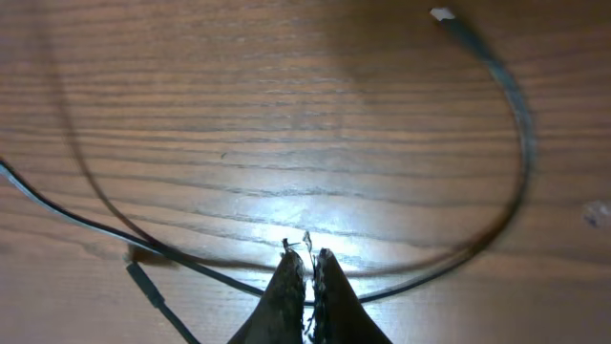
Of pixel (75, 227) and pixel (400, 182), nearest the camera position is pixel (400, 182).
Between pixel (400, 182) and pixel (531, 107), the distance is 7 centimeters.
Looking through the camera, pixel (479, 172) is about 16 centimeters away.
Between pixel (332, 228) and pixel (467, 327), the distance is 11 centimeters.
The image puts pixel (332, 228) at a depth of 19 centimeters.
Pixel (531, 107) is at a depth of 15 centimeters.
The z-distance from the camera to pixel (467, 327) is 19 centimeters.
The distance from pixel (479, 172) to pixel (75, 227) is 26 centimeters.
